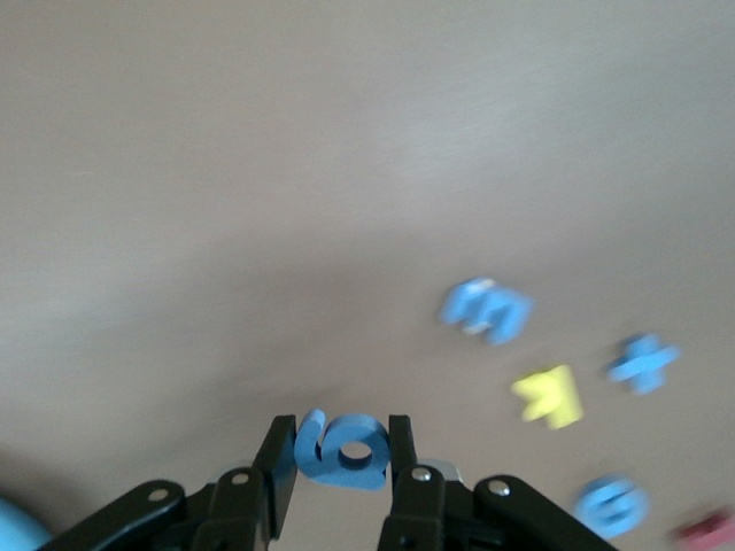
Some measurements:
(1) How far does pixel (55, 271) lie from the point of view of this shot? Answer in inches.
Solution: 9.2 inches
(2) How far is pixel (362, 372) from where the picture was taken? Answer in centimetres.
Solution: 24.1 centimetres
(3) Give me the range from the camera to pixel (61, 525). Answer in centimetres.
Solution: 25.5 centimetres
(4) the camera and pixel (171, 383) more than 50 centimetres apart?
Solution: no
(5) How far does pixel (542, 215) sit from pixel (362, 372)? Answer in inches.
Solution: 5.0 inches
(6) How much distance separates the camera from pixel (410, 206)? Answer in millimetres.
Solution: 228 millimetres
